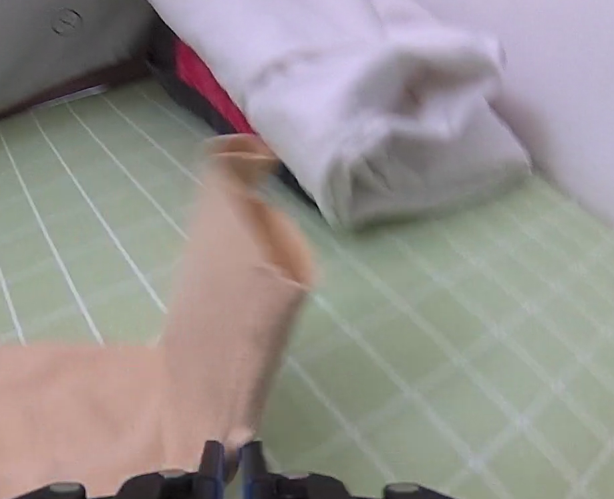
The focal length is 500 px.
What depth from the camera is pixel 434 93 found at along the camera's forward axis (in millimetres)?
302

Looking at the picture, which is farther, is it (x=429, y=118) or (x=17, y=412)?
(x=429, y=118)

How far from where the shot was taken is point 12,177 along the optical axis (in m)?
0.349

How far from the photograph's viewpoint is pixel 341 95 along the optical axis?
255mm

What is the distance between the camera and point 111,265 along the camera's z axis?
275mm

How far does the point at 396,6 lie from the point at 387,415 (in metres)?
0.327

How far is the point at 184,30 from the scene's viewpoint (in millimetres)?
352

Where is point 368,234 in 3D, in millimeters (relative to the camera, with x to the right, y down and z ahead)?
(39, -10, 318)

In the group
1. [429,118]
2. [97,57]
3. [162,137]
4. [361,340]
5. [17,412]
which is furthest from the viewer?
[97,57]

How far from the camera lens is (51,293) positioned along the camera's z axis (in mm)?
253

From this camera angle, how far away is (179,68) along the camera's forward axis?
38.9cm

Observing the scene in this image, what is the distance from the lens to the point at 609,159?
0.369m

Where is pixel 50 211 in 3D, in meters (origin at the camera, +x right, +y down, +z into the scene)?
(-0.176, -0.031, 0.314)

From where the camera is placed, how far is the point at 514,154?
378 millimetres

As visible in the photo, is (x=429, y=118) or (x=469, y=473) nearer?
(x=469, y=473)

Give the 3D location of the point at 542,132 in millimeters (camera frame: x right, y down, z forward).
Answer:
(217, -113, 415)

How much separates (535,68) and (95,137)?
15.55 inches

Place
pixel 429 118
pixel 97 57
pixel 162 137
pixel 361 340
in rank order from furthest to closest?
pixel 97 57 > pixel 162 137 > pixel 429 118 > pixel 361 340

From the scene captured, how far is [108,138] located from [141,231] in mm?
146

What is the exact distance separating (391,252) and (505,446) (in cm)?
13.8

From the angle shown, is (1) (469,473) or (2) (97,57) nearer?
(1) (469,473)

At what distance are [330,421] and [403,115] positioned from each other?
17.5 cm

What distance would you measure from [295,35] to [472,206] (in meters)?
0.175
